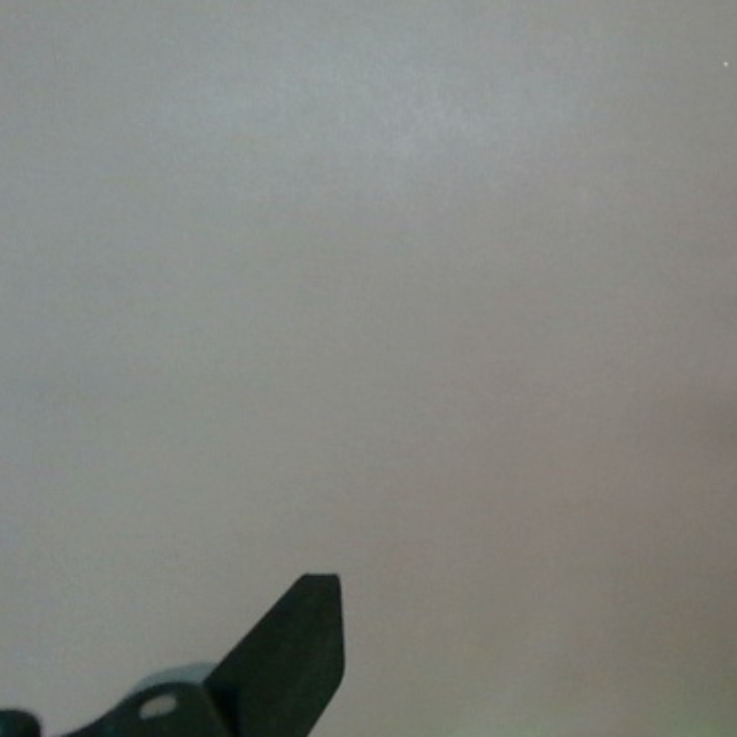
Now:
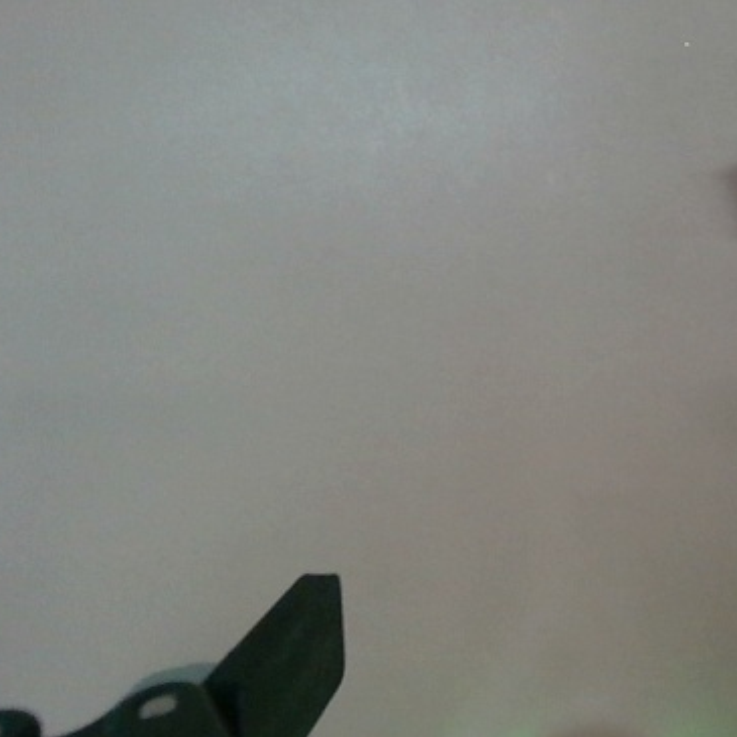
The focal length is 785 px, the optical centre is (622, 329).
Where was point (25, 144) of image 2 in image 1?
[51, 132]
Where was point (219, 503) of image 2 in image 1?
[228, 504]
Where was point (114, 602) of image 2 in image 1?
[115, 600]
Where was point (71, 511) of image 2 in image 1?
[77, 506]
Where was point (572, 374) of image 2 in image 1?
[594, 389]
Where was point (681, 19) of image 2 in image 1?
[721, 38]
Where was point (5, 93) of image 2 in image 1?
[33, 81]
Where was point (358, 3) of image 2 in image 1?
[397, 6]
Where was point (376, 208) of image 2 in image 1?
[404, 213]
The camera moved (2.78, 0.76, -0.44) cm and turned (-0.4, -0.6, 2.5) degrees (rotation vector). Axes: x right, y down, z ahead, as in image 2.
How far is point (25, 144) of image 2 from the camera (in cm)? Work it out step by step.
Same point in image 1: (51, 132)
Lens distortion: too large to triangulate
Estimated depth ≈ 63.5 cm
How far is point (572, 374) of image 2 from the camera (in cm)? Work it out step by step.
Same point in image 1: (594, 389)
Lens distortion: small
Corrected for the turn = (594, 389) rotated by (0.4, 0.6, -2.5) degrees = (605, 384)
Shift in x = 605 - 572 = 33 px
Pixels from centre = 605 - 622 = -17 px
Depth = (focal length × move right - pixels from centre × move ahead) / shift = (785 × 2.78 - (-17) × (-0.44)) / 33 = (2182.3 - 7.48) / 33 = 2174.82 / 33 = 65.9 cm
